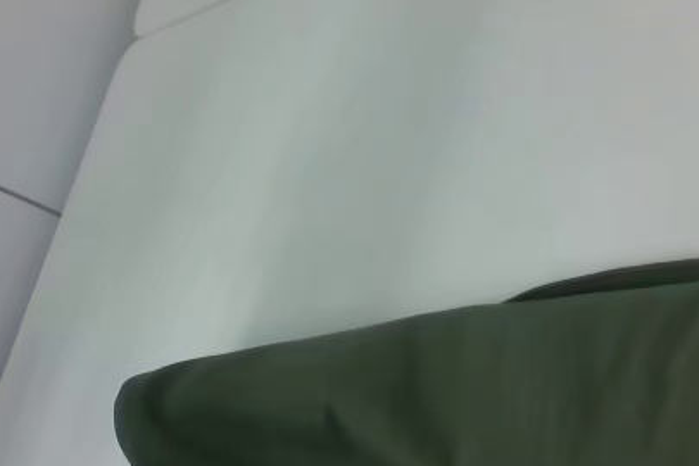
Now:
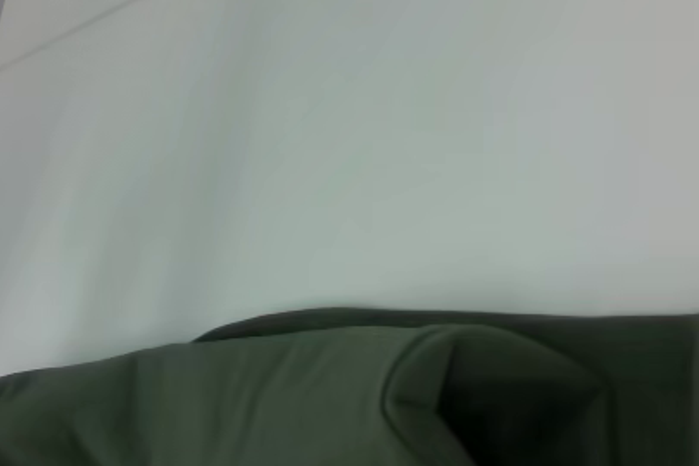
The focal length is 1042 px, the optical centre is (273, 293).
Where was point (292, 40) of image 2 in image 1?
[469, 20]
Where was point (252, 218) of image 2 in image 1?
[414, 205]
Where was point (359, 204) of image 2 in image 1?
[540, 198]
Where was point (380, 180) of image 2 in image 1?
[566, 174]
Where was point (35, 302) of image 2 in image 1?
[168, 275]
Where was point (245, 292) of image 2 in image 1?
[402, 282]
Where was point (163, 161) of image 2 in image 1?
[315, 140]
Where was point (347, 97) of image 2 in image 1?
[531, 83]
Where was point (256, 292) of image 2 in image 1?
[414, 283]
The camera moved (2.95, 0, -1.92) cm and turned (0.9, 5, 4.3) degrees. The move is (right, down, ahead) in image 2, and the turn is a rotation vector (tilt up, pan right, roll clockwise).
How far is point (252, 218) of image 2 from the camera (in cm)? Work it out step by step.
Same point in image 1: (414, 205)
Lens distortion: small
With the camera's turn undone = (414, 205) rotated by (-0.9, -5, -4.3) degrees = (316, 215)
Parallax in x = 316 - 252 = 64 px
Pixels from centre = 316 - 273 = 43 px
Depth = (focal length * move right - pixels from centre * move ahead) / parallax = (1042 * 2.95 - 43 * (-1.92)) / 64 = (3073.9 - (-82.56)) / 64 = 3156.46 / 64 = 49.3 cm
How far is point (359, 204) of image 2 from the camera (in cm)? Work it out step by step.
Same point in image 1: (540, 198)
Lens distortion: small
With the camera's turn undone = (540, 198) rotated by (-0.9, -5, -4.3) degrees = (438, 200)
Parallax in x = 438 - 359 = 79 px
Pixels from centre = 438 - 273 = 165 px
Depth = (focal length * move right - pixels from centre * move ahead) / parallax = (1042 * 2.95 - 165 * (-1.92)) / 79 = (3073.9 - (-316.8)) / 79 = 3390.7 / 79 = 42.9 cm
